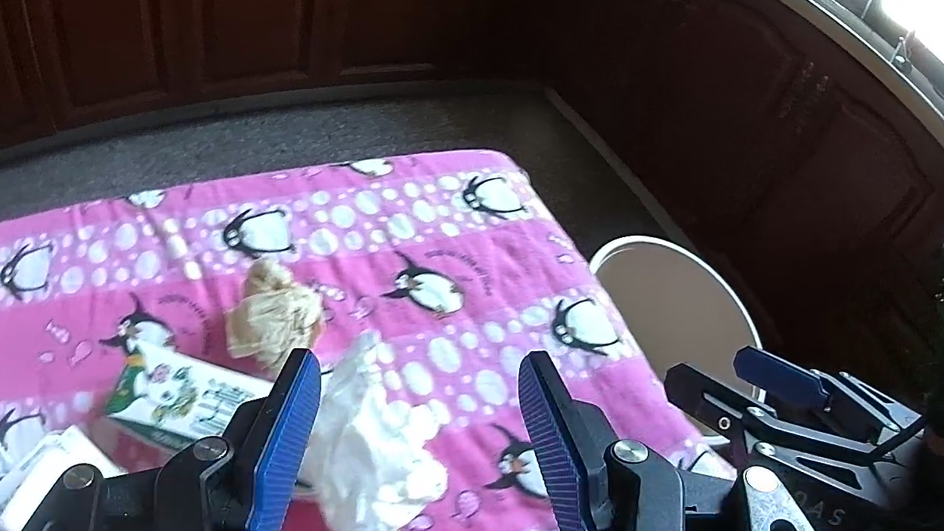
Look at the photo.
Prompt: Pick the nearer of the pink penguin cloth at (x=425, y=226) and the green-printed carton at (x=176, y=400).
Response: The green-printed carton.

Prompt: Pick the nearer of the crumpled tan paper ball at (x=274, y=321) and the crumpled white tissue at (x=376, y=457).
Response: The crumpled white tissue.

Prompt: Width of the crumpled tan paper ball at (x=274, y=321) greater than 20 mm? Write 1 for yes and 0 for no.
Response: 1

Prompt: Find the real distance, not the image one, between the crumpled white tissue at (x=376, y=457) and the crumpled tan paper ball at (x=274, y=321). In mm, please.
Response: 99 mm.

